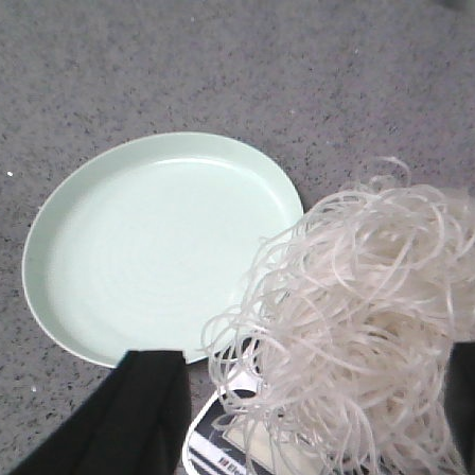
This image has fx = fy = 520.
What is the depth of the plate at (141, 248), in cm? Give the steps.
Physical span ≈ 18.4 cm
Edges: (73, 353), (223, 136)
Span in the image = √((223 - 73)² + (353 - 136)²) = 264 px
Depth = focal length · physical span / span in the image = 520 · 18.4 / 264 = 36.2 cm
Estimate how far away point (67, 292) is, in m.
0.340
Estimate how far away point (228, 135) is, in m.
0.419
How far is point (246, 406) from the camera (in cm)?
27.9
